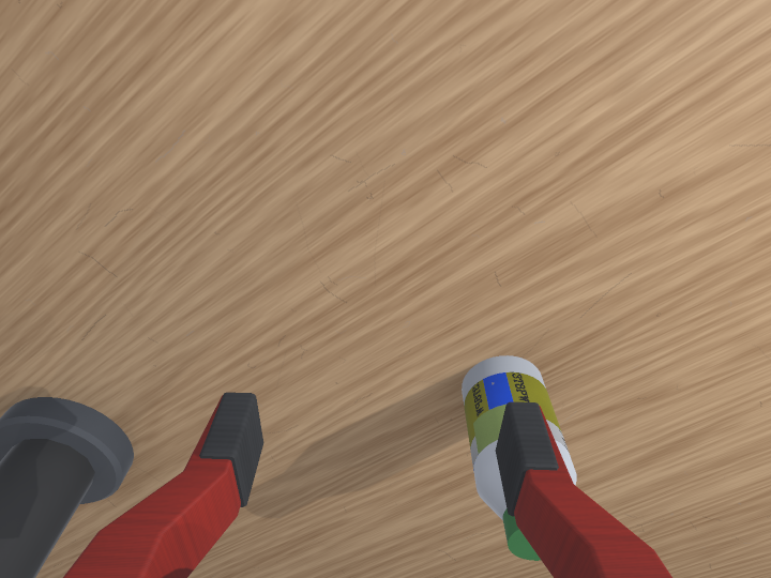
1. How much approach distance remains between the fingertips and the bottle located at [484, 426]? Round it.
Around 3 inches
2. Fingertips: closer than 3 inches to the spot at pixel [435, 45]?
No
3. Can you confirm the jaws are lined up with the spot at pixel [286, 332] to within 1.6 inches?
No
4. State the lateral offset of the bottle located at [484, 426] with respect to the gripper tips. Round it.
Right: 2 inches
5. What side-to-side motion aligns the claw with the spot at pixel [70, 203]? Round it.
Left: 6 inches
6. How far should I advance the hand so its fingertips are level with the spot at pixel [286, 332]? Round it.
Around 5 inches
